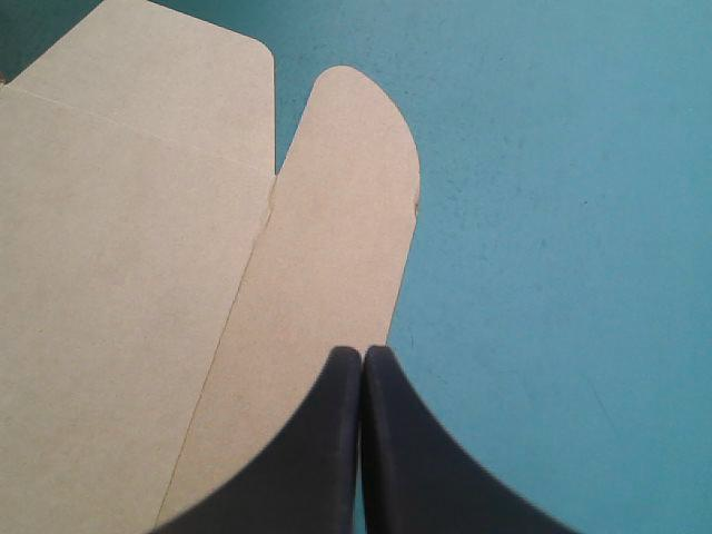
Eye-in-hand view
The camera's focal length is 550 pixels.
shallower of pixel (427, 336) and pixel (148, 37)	pixel (427, 336)
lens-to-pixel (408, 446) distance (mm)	80
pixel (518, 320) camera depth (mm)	354
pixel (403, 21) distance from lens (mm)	418
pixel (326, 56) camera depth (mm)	407
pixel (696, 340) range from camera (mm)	354
